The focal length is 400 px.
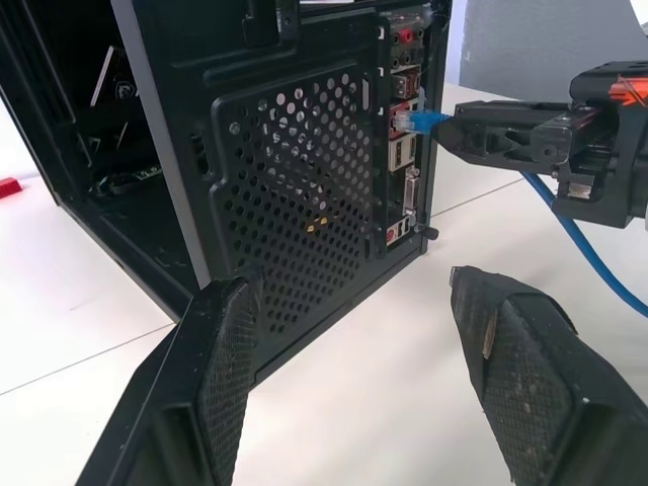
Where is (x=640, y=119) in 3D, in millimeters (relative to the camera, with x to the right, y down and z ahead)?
(115, -46, 144)

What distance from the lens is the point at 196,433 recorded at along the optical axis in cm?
6.1

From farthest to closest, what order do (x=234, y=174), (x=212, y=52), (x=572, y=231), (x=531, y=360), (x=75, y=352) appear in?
(x=75, y=352), (x=572, y=231), (x=234, y=174), (x=212, y=52), (x=531, y=360)

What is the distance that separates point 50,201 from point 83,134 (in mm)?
102

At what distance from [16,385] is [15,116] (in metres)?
0.282

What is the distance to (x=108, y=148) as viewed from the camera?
434 millimetres

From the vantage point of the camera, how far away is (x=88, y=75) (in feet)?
1.286

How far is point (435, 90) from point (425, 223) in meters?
0.103

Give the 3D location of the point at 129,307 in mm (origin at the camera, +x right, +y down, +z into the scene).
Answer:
(-147, 46, 300)

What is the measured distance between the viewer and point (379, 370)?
242mm

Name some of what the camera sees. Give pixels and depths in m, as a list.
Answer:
- plug [408,120]: 0.236 m

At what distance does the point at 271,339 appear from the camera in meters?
0.231

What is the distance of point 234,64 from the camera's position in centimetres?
15.5

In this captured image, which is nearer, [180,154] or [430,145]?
[180,154]

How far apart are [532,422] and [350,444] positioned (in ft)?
0.514

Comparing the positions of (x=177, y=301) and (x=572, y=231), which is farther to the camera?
(x=177, y=301)

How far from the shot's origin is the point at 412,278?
0.310 metres

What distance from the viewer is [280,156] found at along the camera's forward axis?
0.189 meters
